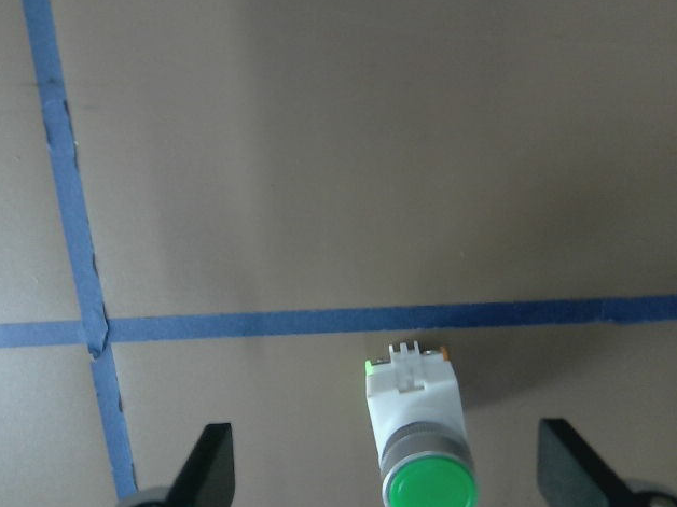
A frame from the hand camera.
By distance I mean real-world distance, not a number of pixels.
point (644, 301)–point (229, 250) distance: 155 millimeters
distance camera to point (137, 24): 170 millimeters
button (x, y): (420, 440)
